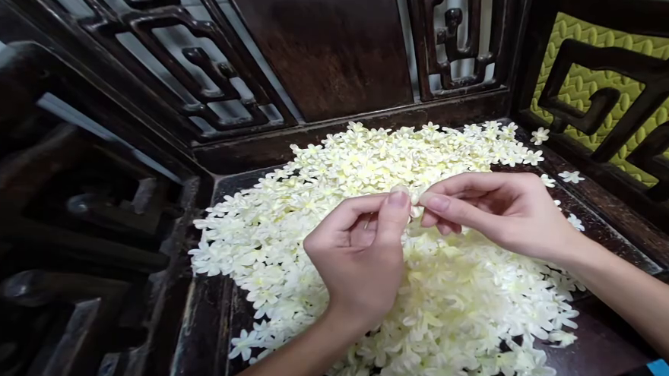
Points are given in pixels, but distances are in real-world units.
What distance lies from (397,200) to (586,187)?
0.309 m

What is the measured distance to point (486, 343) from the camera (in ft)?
0.533

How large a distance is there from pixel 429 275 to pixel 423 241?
4.3 centimetres

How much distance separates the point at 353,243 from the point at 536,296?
18.2cm

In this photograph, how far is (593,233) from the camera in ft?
0.681

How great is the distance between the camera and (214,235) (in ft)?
1.266

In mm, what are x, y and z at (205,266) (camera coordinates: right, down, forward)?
(-143, 125, 351)

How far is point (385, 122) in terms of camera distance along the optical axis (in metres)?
0.434

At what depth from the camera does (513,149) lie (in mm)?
340

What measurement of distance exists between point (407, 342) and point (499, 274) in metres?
0.109

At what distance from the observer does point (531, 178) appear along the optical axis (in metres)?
0.134

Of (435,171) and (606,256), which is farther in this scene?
(435,171)

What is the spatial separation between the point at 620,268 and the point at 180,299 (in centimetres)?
43.7

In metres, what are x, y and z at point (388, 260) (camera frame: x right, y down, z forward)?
(0.032, 0.060, 0.150)

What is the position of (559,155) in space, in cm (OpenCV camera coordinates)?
(34.7, -7.9, 30.9)

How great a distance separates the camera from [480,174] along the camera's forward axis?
0.496 feet

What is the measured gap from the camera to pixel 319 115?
432mm

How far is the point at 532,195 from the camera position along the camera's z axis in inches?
5.15

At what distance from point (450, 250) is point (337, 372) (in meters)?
0.179

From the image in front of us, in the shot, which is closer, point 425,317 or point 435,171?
point 425,317
